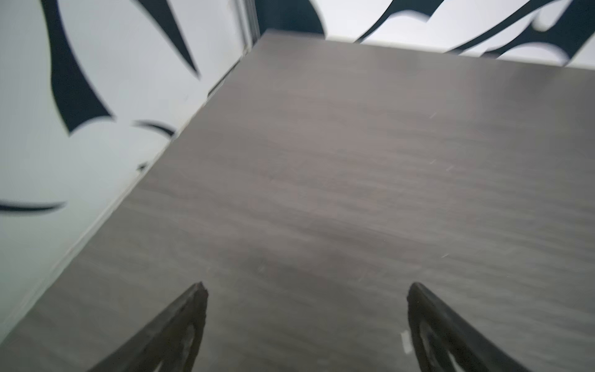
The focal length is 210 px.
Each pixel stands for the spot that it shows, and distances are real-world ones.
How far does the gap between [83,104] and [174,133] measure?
111 mm

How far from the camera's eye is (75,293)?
0.488ft

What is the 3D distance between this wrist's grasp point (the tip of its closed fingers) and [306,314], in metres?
0.05

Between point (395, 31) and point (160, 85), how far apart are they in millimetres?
381

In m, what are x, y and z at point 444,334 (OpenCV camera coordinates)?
(0.044, 0.046, 0.065)

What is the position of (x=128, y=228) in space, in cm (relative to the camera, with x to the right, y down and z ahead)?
(-15.1, 4.0, 17.7)

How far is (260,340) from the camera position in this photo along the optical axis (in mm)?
129

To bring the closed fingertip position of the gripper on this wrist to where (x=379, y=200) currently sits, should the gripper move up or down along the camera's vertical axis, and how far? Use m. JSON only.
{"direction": "up", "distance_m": 0.032}

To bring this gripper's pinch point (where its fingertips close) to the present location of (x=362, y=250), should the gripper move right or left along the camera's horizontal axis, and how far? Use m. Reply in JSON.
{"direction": "right", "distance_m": 0.045}

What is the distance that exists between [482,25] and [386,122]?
253mm

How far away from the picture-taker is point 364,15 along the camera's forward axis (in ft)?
1.18

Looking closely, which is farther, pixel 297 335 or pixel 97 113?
pixel 97 113

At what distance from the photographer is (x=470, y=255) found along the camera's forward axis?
0.16m

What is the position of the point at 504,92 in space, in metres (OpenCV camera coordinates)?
(0.268, -0.107, 0.279)

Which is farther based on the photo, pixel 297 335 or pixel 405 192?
pixel 405 192

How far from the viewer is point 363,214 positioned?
17.8cm

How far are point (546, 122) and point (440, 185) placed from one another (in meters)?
0.17

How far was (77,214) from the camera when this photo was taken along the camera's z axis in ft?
0.72

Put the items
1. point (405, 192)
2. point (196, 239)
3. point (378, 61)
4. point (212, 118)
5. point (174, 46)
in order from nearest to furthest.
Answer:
1. point (196, 239)
2. point (405, 192)
3. point (212, 118)
4. point (174, 46)
5. point (378, 61)

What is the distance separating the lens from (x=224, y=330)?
5.24 inches

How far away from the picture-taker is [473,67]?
0.32 m

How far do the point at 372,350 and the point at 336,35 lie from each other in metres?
0.44

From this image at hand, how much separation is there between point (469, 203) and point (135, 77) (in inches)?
14.86

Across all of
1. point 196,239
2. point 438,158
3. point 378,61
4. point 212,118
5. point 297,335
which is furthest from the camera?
point 378,61

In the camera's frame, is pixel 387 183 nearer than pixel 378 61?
Yes

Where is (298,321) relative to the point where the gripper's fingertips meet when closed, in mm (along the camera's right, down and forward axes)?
(-3, 36, 41)

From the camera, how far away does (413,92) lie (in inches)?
11.12
